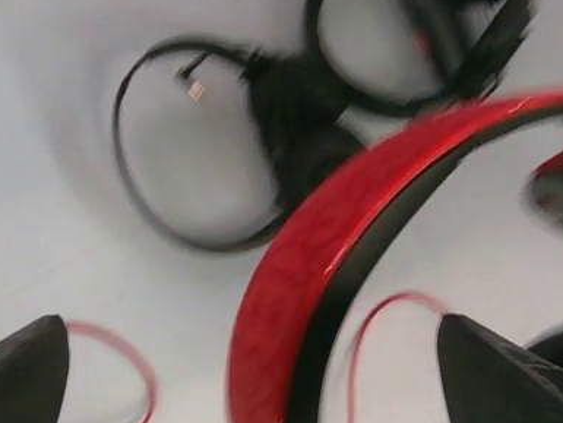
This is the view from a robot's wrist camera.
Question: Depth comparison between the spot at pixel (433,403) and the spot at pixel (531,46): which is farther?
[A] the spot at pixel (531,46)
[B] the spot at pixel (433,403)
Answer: [A] the spot at pixel (531,46)

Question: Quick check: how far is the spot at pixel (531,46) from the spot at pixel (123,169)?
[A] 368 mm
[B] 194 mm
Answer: [A] 368 mm

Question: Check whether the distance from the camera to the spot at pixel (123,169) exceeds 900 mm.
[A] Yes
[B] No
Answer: [B] No

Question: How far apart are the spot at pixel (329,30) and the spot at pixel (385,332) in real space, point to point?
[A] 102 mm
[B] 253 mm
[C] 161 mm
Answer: [B] 253 mm

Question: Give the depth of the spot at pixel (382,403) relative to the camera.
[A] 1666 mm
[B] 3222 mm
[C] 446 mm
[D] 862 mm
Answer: [C] 446 mm

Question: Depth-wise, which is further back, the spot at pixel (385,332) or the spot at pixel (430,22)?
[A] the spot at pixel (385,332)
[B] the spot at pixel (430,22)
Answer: [B] the spot at pixel (430,22)

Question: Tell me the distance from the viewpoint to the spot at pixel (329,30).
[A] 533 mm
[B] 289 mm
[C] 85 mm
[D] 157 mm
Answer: [A] 533 mm

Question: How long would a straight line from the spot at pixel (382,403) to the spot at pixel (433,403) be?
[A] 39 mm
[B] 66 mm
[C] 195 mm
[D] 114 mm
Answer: [A] 39 mm

